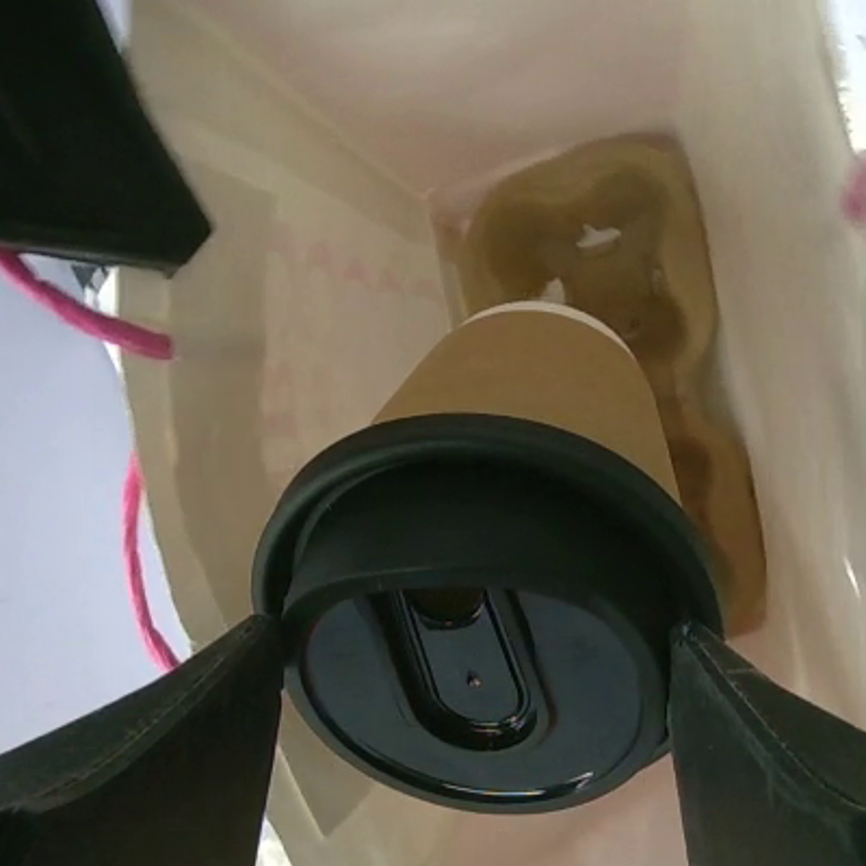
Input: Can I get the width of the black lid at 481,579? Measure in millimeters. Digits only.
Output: 73
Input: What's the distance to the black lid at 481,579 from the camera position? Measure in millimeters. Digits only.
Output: 128
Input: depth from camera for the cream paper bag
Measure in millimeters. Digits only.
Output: 230
